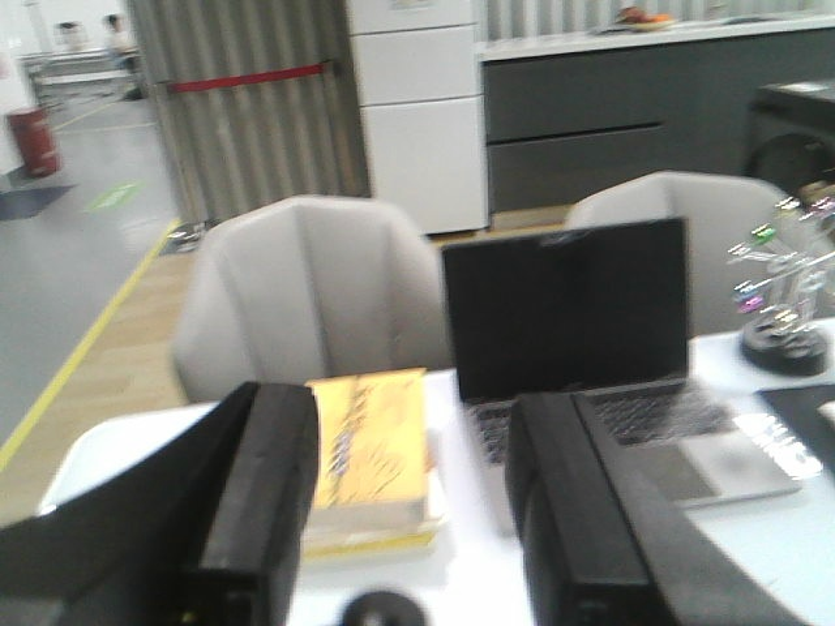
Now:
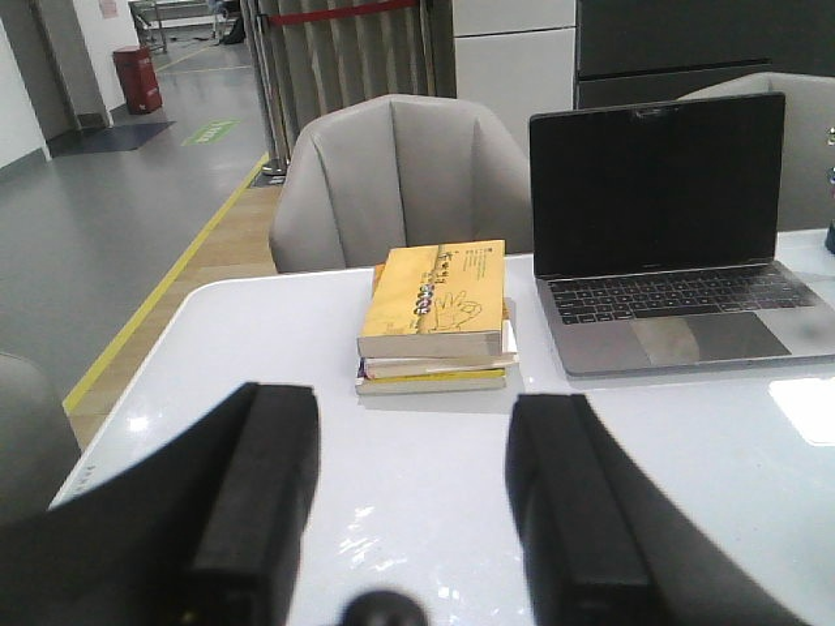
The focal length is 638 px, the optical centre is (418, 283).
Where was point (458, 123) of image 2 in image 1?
[370, 228]
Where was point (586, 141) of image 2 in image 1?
[500, 267]
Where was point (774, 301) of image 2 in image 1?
[696, 427]
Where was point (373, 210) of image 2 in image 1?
[286, 317]
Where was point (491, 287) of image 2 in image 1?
[412, 435]
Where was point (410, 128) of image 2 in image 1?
[319, 233]
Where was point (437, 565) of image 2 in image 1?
out of view
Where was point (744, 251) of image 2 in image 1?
[661, 365]
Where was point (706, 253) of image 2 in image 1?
[624, 370]
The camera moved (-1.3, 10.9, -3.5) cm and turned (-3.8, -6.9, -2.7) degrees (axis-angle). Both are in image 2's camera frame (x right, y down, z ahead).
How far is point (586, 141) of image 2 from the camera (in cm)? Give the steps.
In image 1: (500, 267)
Lens distortion: small
Without the rotation = (500, 267) rotated by (3.8, 6.9, 2.7) degrees = (582, 229)
Shift in y = 229 - 141 = 88 px
Pixels from centre = 229 - 283 = -54 px
Depth = (focal length * move down - pixels from centre * move ahead) / shift = (638 * 10.9 - (-54) * (-3.5)) / 88 = (6954.2 - 189) / 88 = 6765.2 / 88 = 76.9 cm
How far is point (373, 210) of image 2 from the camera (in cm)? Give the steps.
In image 1: (286, 317)
Lens distortion: small
Without the rotation = (286, 317) rotated by (3.8, 6.9, 2.7) degrees = (364, 270)
Shift in y = 270 - 210 = 60 px
Pixels from centre = 270 - 283 = -13 px
Depth = (focal length * move down - pixels from centre * move ahead) / shift = (638 * 10.9 - (-13) * (-3.5)) / 60 = (6954.2 - 45.5) / 60 = 6908.7 / 60 = 115.1 cm
